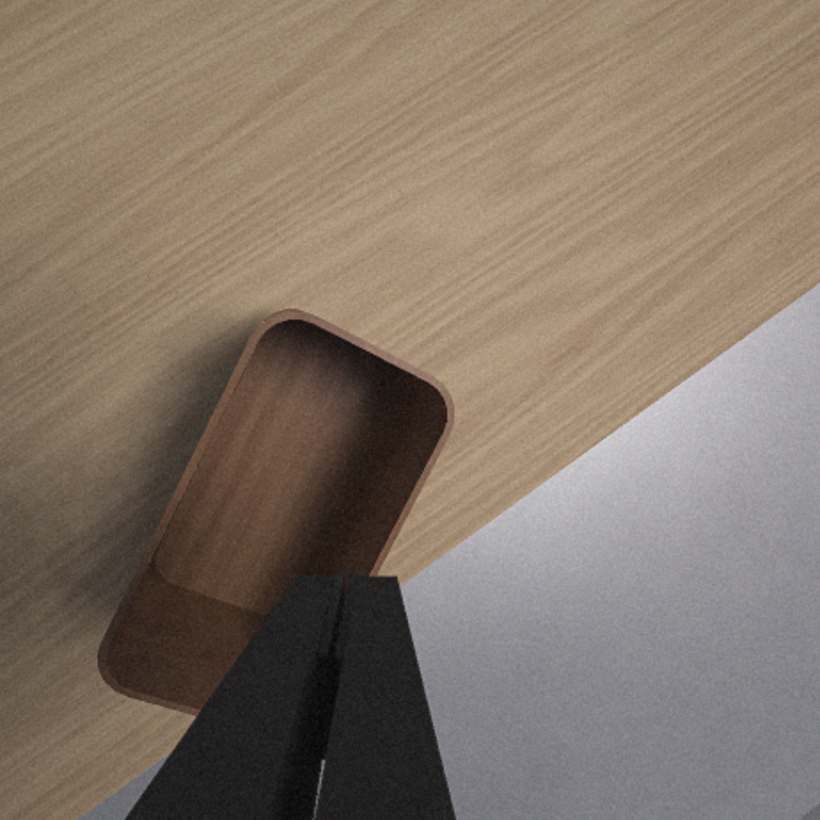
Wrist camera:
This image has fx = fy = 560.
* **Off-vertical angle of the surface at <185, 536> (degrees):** 90°
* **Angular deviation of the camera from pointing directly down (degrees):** 16°
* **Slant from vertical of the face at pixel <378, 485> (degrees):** 0°
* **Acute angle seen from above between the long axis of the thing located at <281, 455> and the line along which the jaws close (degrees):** 62°
